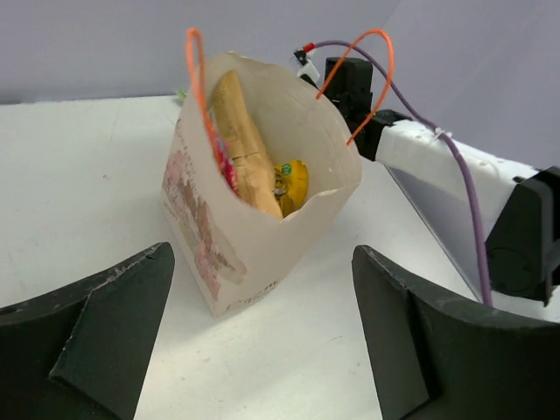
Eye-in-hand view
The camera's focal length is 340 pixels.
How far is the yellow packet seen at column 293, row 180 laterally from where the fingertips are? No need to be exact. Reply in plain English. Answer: Estimate: 1 inch to the right.
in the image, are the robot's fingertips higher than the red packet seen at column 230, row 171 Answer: No.
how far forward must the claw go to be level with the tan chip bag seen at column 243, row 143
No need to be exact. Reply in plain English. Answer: The tan chip bag seen at column 243, row 143: 8 inches.
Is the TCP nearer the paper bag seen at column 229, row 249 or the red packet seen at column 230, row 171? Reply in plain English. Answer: The red packet is the nearer one.
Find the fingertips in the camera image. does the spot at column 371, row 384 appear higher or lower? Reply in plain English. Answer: In the camera image, the spot at column 371, row 384 appears lower than the fingertips.
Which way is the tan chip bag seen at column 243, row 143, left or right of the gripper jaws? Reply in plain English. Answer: Looks like left.
